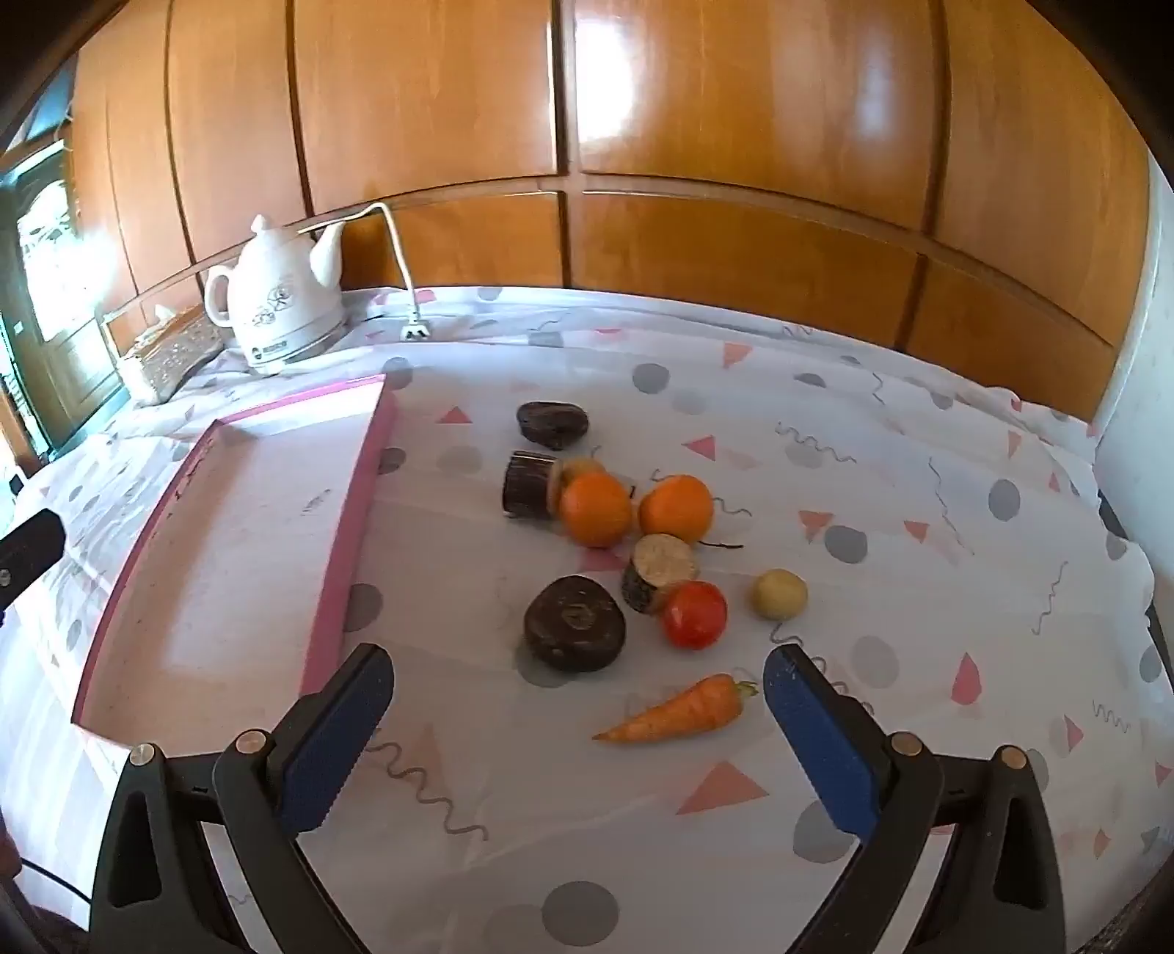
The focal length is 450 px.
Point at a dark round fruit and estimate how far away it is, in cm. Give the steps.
Pixel: (572, 624)
Opposite edges: (540, 593), (610, 663)
Size in the image = √((610 - 540)² + (663 - 593)²) = 99 px
True size ≈ 4.3 cm
Distance = focal length · true size / size in the image = 450 · 4.3 / 99 = 19.5 cm
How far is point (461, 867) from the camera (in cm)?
12.6
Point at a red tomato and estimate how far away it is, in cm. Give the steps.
Pixel: (690, 617)
Opposite edges: (664, 630), (724, 600)
Size in the image = √((724 - 664)² + (630 - 600)²) = 67 px
True size ≈ 3.0 cm
Distance = focal length · true size / size in the image = 450 · 3.0 / 67 = 20.1 cm
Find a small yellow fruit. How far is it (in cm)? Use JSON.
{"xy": [776, 594], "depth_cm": 19.9}
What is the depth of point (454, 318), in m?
0.486
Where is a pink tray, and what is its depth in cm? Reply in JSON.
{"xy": [221, 617], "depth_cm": 19.8}
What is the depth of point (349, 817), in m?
0.136
